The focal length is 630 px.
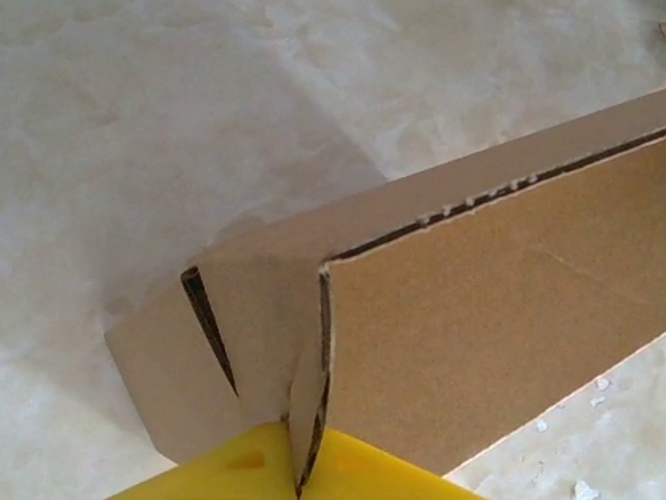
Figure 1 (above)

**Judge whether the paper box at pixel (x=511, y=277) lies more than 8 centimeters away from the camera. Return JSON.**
{"answer": true}

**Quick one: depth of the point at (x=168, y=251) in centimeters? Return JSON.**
{"answer_cm": 25.3}

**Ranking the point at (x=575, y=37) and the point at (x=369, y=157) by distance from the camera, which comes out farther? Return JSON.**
{"answer": "point at (x=575, y=37)"}

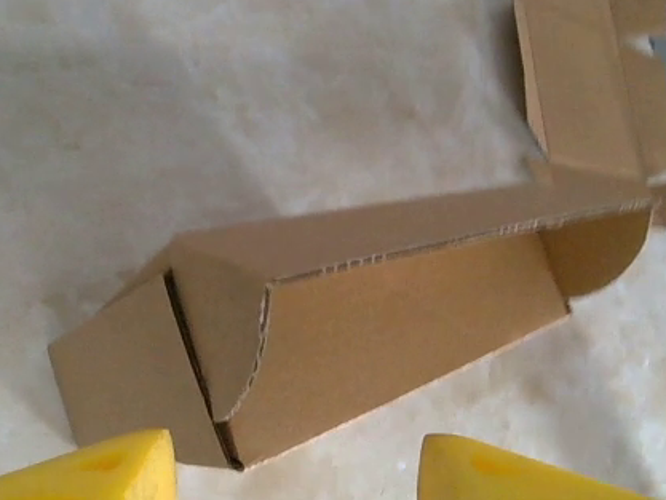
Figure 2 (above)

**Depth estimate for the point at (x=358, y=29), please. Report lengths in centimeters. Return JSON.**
{"answer_cm": 42.9}

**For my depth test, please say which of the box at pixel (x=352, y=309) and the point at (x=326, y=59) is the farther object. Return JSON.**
{"answer": "point at (x=326, y=59)"}

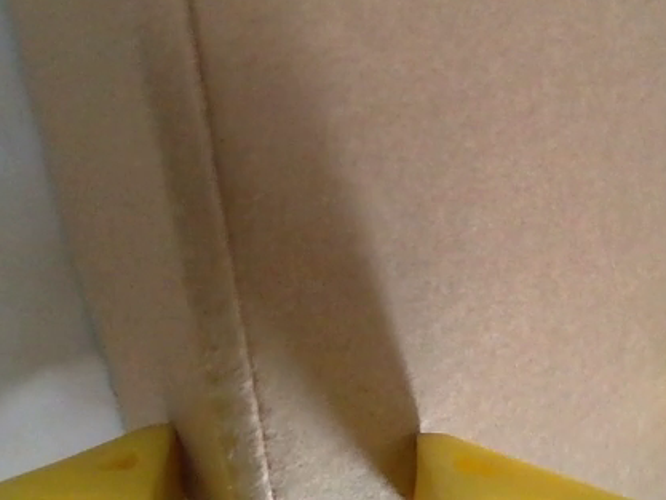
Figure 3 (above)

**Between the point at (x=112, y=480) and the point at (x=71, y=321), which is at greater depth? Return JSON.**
{"answer": "point at (x=71, y=321)"}

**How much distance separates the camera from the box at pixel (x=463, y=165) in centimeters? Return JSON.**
{"answer_cm": 8.6}

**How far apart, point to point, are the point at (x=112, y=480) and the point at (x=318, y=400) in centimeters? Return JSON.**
{"answer_cm": 2.6}

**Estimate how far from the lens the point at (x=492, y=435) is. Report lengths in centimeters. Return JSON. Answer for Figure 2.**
{"answer_cm": 41.5}

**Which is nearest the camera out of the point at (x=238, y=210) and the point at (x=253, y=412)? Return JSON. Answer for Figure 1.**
{"answer": "point at (x=253, y=412)"}

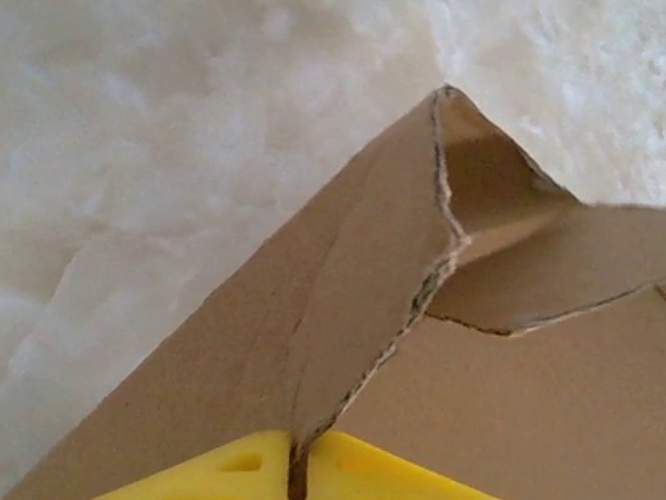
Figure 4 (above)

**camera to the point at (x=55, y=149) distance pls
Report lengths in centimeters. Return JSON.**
{"answer_cm": 20.1}

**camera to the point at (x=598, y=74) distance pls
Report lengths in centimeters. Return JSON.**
{"answer_cm": 40.2}

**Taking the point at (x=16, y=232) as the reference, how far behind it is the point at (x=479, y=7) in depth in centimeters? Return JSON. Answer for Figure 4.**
{"answer_cm": 16.0}

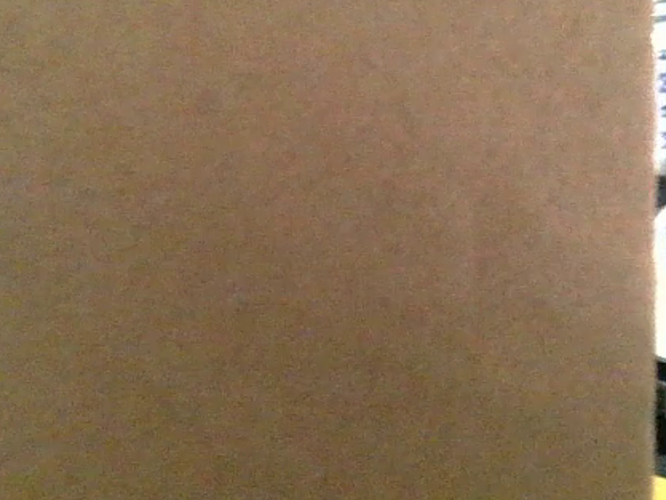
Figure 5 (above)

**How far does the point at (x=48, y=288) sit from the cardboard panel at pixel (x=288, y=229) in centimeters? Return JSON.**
{"answer_cm": 1.9}

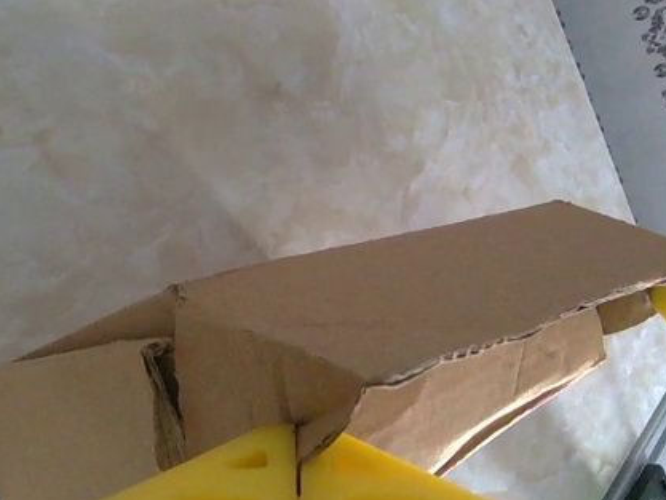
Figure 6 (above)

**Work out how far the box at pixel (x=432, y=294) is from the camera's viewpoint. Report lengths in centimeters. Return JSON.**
{"answer_cm": 11.7}

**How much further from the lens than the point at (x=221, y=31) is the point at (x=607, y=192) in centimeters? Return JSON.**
{"answer_cm": 27.8}

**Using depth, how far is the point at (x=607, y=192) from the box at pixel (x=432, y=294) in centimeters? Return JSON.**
{"answer_cm": 54.2}

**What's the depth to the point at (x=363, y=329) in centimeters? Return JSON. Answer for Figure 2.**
{"answer_cm": 18.4}

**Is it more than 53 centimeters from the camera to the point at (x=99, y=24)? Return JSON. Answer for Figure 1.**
{"answer": false}

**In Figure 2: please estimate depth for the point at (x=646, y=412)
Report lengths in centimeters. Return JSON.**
{"answer_cm": 51.7}

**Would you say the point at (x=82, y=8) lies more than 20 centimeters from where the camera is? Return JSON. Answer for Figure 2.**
{"answer": true}

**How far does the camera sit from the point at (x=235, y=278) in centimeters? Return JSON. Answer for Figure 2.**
{"answer_cm": 13.0}

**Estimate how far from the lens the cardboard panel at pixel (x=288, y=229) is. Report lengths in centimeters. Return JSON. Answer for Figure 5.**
{"answer_cm": 5.0}

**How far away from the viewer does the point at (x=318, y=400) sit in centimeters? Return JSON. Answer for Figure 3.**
{"answer_cm": 7.9}

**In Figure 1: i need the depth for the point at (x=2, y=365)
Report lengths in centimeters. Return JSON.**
{"answer_cm": 22.1}

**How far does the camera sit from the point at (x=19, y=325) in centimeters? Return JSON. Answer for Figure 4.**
{"answer_cm": 18.4}

